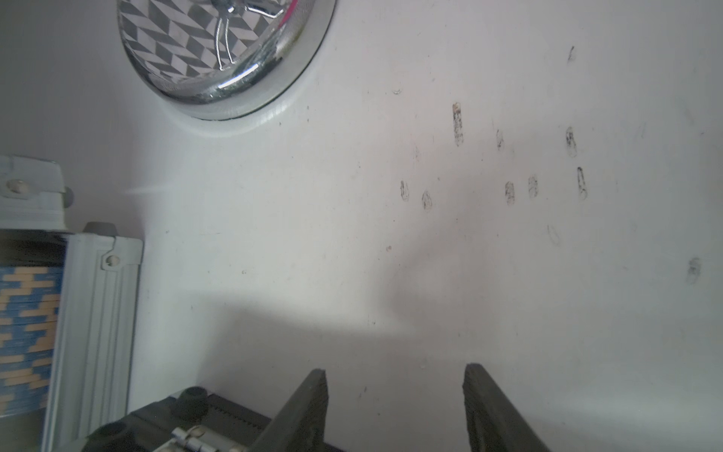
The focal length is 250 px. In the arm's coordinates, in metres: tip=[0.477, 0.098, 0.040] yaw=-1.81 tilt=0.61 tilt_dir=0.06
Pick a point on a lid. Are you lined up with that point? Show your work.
Lid: at (219, 35)
Spot straight below the gripper: (389, 350)
Error right in the picture ≈ -0.111 m
Error up in the picture ≈ 0.176 m
Picture right, in the arm's axes = (cos(yaw), sin(yaw)) = (cos(-1.81), sin(-1.81)) = (-0.237, -0.972)
Picture up, in the arm's axes = (-sin(yaw), cos(yaw)) = (0.972, -0.237)
Move = error right · picture right + error up · picture up = -0.111 · (-0.237, -0.972) + 0.176 · (0.972, -0.237) = (0.197, 0.066) m
Target = tip + move = (0.477, 0.098) + (0.197, 0.066) = (0.674, 0.164) m
Distance to move = √(0.197² + 0.066²) = 0.208 m
Lined up (within 0.02 m)? 0.208 ≥ 0.02, so no
